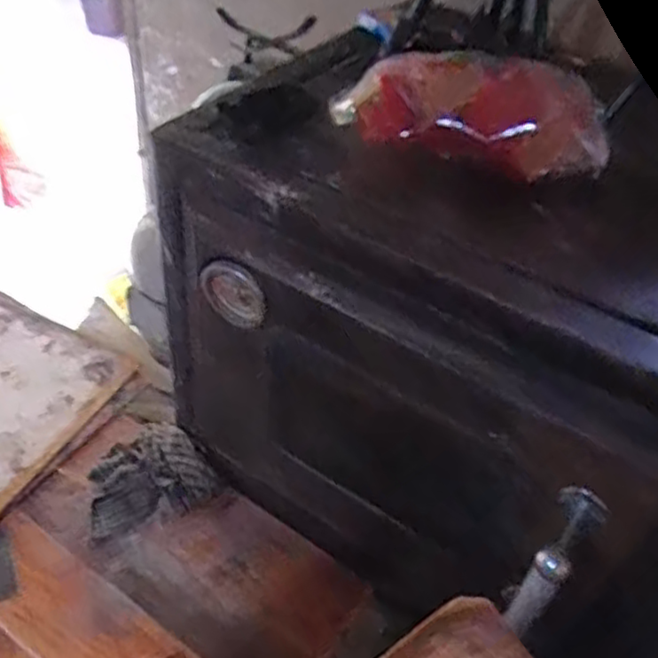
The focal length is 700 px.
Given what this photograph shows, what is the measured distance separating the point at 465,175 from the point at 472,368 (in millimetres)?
193

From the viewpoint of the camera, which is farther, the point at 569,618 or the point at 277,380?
the point at 277,380

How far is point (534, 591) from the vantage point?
0.597m

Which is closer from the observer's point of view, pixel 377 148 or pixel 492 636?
pixel 492 636

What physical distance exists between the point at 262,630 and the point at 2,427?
480 millimetres

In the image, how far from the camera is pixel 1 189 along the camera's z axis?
218.0 centimetres

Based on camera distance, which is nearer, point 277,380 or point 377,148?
point 377,148

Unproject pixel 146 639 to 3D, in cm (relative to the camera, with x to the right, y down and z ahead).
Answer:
(-22.5, 38.3, 86.2)

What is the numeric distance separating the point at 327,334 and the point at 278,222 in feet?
0.582

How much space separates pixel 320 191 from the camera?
2.183 feet

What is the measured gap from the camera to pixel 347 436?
819 mm

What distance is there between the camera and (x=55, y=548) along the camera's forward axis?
0.929m

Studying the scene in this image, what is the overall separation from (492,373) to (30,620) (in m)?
0.651

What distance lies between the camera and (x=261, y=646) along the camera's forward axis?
0.856 meters

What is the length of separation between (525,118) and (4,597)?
822 millimetres

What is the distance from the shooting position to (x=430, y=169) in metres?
0.685

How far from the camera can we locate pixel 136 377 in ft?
3.705

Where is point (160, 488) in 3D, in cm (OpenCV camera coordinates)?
(-23.5, 22.2, 97.7)

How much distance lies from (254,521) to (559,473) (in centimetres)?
47.6

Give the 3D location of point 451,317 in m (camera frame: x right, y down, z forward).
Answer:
(0.106, -0.010, 0.602)

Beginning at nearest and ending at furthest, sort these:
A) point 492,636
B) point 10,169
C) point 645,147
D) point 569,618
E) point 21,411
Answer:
1. point 492,636
2. point 569,618
3. point 645,147
4. point 21,411
5. point 10,169

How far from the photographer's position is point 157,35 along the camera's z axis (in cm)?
144.0

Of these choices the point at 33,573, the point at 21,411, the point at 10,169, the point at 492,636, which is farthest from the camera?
the point at 10,169
